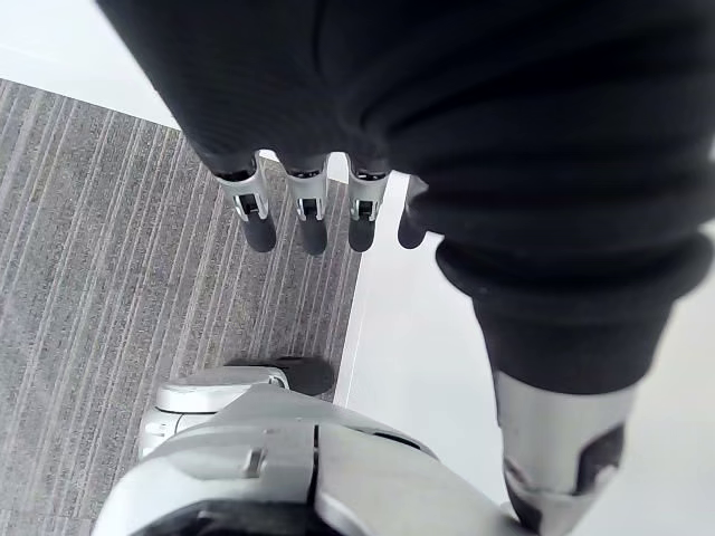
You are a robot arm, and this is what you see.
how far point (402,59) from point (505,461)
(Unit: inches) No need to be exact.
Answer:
3 in
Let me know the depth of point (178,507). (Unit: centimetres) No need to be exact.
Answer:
6 cm
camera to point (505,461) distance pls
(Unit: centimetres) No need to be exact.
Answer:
7 cm
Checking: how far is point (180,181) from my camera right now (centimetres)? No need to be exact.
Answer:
53 cm
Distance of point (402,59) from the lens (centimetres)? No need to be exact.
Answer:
5 cm
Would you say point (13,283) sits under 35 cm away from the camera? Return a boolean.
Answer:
False
